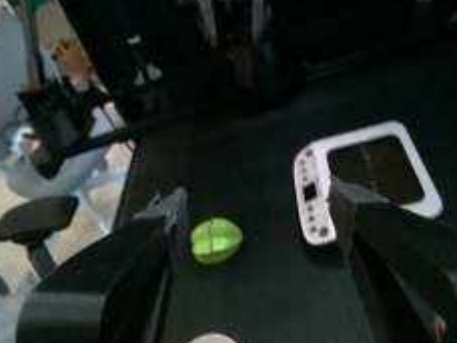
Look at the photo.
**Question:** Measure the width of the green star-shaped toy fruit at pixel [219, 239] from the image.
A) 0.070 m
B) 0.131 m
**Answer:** A) 0.070 m

